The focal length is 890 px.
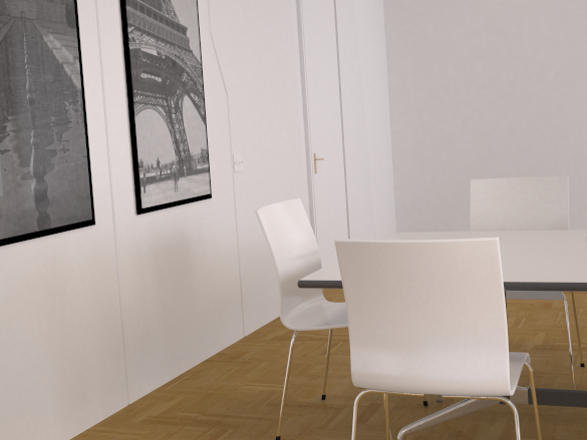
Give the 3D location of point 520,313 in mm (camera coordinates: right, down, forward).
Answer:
(1405, 577, 5558)

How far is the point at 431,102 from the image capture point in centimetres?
891

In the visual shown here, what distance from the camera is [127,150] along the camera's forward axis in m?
4.23

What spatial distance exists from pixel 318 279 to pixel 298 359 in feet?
5.83

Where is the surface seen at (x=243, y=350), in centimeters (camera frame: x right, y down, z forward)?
(-29, 74, 508)

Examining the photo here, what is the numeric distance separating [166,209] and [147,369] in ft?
2.65

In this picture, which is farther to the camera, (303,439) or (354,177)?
(354,177)

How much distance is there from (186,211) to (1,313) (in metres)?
1.51

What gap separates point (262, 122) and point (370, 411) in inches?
93.7

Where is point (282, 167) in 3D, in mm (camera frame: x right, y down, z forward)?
(-75, -353, 6001)

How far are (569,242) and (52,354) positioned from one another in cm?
216

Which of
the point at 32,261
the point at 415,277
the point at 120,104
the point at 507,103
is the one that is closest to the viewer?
the point at 415,277

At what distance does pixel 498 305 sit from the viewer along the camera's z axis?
252 cm

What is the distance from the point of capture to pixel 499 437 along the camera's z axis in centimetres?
350

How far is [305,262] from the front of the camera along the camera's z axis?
3.86m

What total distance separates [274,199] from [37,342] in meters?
2.52

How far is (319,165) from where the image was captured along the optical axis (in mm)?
7074

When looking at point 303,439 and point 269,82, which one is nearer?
point 303,439

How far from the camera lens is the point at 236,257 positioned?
5312 mm

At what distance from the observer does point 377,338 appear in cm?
267

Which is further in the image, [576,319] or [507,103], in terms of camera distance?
[507,103]

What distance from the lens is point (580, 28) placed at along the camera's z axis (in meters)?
8.31

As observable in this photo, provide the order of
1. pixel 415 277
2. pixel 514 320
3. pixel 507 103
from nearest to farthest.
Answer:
pixel 415 277 → pixel 514 320 → pixel 507 103
